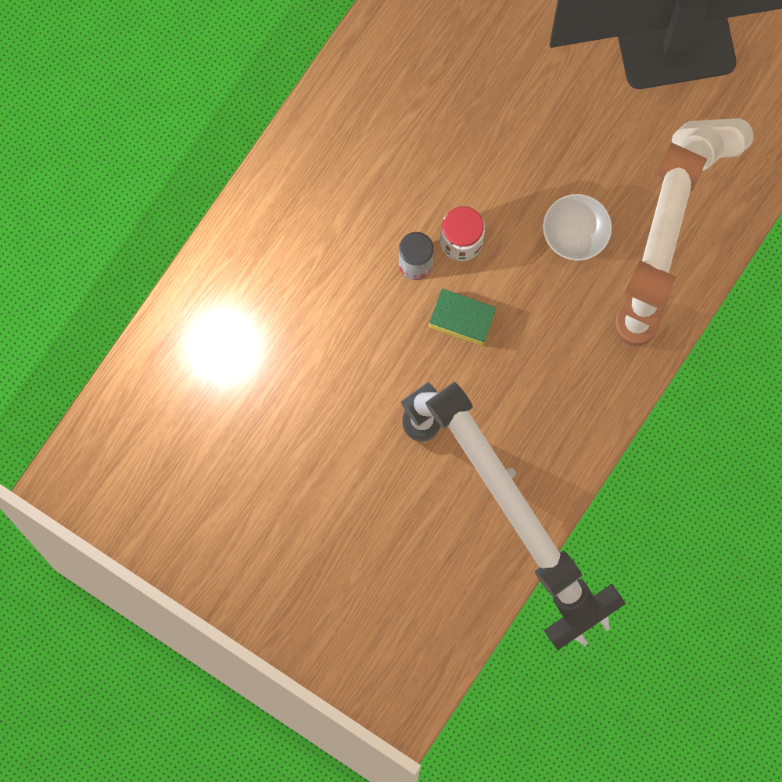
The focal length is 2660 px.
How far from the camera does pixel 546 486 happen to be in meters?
5.084

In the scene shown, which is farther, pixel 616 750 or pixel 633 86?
pixel 616 750

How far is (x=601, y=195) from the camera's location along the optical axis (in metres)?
5.201

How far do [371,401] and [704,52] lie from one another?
3.149 ft

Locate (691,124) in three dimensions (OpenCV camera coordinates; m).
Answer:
(0.544, -0.481, 4.811)

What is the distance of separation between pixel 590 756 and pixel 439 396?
1555 mm

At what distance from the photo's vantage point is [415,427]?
5.062 metres

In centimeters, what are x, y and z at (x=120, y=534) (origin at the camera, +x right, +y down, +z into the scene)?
(-51.4, 27.3, 506.3)

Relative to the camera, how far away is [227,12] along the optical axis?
6266 millimetres

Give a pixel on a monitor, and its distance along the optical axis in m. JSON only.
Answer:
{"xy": [659, 34], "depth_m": 5.257}

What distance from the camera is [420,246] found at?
505.3 centimetres

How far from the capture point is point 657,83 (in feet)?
17.182

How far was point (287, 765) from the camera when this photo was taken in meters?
5.912

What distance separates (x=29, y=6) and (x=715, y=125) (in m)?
2.113

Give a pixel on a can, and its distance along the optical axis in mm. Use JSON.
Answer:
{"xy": [416, 256], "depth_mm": 5049}

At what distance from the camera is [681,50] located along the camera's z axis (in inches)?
205.73

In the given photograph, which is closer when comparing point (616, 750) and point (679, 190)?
point (679, 190)

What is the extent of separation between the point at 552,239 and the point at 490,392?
32.4 centimetres

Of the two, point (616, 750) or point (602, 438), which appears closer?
point (602, 438)
